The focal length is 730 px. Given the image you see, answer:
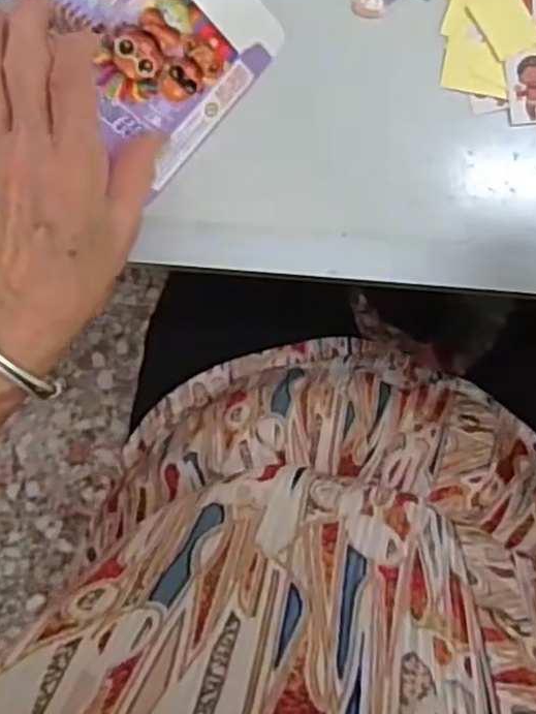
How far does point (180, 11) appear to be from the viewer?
13.70 inches

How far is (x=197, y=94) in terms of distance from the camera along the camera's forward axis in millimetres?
381

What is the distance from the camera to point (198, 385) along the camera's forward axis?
526 millimetres

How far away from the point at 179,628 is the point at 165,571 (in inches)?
1.25

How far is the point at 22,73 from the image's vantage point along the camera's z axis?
0.316 m

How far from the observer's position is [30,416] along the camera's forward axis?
106.4 cm

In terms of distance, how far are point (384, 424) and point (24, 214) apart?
0.220m

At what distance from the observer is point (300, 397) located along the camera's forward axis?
0.433m

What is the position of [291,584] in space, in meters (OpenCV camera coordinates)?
(0.009, 0.071, 0.263)

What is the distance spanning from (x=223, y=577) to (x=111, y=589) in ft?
0.126

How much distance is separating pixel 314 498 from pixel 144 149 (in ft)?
0.626

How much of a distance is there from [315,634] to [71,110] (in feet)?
0.743

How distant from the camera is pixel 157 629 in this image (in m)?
0.246

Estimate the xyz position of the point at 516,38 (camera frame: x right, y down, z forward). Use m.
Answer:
(0.143, -0.182, 0.380)

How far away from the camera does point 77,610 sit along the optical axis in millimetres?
266

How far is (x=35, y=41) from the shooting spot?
31.6 cm

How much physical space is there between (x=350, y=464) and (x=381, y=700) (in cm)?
18.6

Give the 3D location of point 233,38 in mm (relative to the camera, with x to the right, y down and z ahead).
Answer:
(-19, -173, 372)
